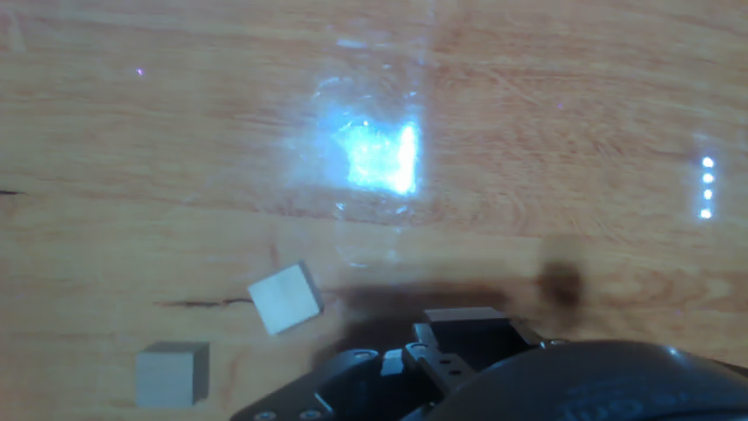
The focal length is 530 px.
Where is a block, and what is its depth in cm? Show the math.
Pixel: (172, 363)
Opposite edges: (137, 374), (208, 374)
Apparent size = 208 - 137 = 71 px
Physical size ≈ 3.8 cm
Depth = focal length · physical size / apparent size = 530 · 3.8 / 71 = 28.4 cm
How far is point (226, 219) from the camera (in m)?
0.31
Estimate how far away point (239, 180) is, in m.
0.31
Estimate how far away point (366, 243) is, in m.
0.32
